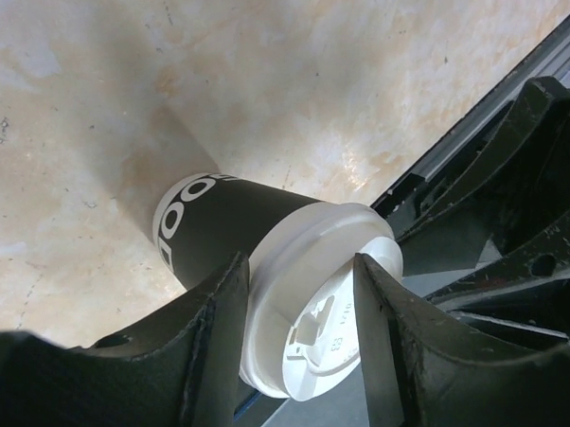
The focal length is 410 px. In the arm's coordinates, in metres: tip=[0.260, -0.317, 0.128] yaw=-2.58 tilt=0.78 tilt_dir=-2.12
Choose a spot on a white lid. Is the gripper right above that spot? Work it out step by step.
White lid: pixel (300, 358)
Where the gripper would land: (300, 262)
Offset right in the image ~ -0.009 m
Offset up in the image ~ -0.037 m
Image right, in the arm's axes = (cos(yaw), sin(yaw)) = (cos(-2.58), sin(-2.58)) = (-0.846, -0.533)
Image up, in the arm's axes = (-sin(yaw), cos(yaw)) = (0.533, -0.846)
Move = offset right * image right + offset up * image up = -0.009 * (-0.846, -0.533) + (-0.037) * (0.533, -0.846) = (-0.012, 0.036) m
Target = tip + move = (0.260, -0.317) + (-0.012, 0.036) = (0.248, -0.281) m
Distance to move = sqrt((-0.012)**2 + 0.036**2) = 0.038 m
Lined up (within 0.02 m)? 0.038 >= 0.02, so no
